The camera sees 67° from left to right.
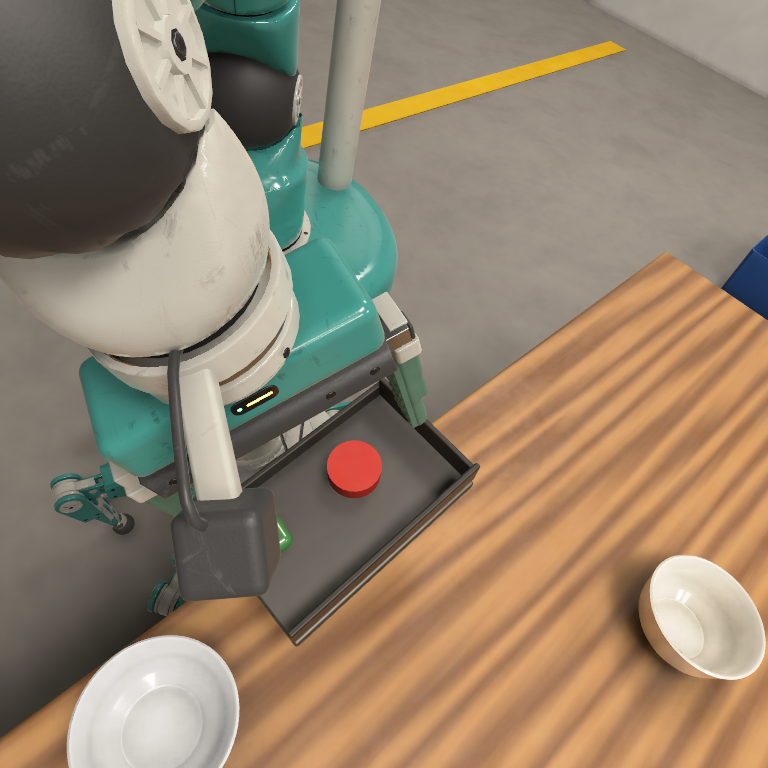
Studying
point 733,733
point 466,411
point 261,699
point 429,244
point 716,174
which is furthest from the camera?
point 716,174

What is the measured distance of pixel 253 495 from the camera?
0.162 meters

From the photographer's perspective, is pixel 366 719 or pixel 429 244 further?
pixel 429 244

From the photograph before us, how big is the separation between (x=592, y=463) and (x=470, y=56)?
326.0 cm

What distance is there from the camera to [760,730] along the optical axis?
57.4cm

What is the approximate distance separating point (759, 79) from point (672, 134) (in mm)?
1230

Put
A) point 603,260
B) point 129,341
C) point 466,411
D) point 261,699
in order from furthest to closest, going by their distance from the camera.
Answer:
1. point 603,260
2. point 466,411
3. point 261,699
4. point 129,341

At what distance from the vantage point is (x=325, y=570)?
20.08 inches

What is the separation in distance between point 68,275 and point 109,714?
458 mm

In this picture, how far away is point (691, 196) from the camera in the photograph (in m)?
2.800

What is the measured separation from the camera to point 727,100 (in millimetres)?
3655

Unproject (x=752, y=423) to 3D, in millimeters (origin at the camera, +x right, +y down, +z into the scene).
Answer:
(536, 57, 837)

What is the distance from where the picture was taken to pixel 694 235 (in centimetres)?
258.6

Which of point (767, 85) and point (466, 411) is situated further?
point (767, 85)

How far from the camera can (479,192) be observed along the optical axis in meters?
2.465

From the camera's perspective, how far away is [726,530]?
0.713 meters

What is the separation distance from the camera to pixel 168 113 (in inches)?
4.52

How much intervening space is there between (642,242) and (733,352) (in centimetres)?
172.9

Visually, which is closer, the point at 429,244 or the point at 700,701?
the point at 700,701

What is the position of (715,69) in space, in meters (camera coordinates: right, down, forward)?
(2.271, -2.155, 3.939)

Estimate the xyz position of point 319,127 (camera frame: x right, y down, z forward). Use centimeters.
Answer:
(-28.3, -112.6, 252.4)

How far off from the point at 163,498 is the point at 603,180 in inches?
114.48

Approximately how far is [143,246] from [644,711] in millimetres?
635
